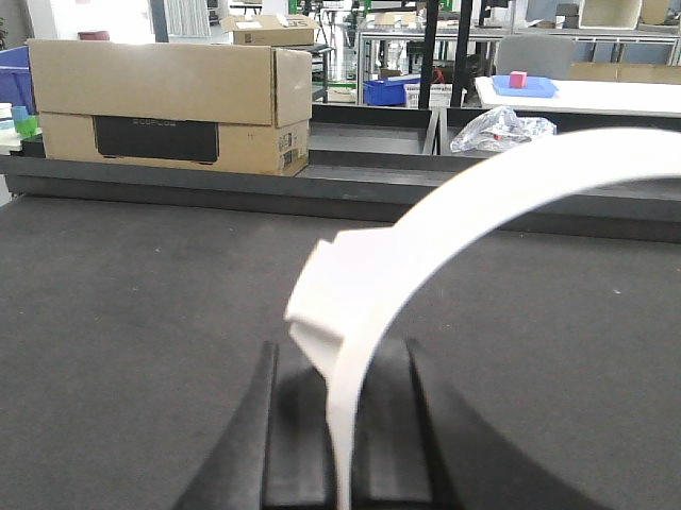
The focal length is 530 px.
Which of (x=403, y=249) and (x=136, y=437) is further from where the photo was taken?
(x=136, y=437)

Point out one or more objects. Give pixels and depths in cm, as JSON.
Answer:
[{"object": "white curved PVC pipe", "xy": [480, 197], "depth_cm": 9.5}, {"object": "small blue tray", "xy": [528, 84], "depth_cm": 213.5}, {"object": "crumpled plastic bag", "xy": [500, 129], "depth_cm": 156.3}]

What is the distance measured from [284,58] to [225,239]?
0.341m

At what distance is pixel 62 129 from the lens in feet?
3.268

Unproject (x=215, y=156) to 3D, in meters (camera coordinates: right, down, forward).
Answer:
(-0.228, -0.150, 0.968)

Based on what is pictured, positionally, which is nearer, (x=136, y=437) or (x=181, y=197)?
(x=136, y=437)

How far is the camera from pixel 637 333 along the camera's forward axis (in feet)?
2.161

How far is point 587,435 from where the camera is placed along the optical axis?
519mm

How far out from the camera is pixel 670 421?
533 millimetres

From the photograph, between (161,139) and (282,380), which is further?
(161,139)

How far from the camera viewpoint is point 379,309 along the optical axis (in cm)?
9.2

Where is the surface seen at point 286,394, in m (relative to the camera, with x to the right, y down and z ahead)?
(-0.009, 0.027, 0.091)

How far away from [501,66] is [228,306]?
2.597 m

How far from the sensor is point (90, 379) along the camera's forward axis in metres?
0.588

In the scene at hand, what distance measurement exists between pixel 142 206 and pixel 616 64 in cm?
310.9

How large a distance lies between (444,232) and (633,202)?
87.5cm

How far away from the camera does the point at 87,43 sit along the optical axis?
900 millimetres

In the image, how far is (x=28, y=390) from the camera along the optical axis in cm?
57.3
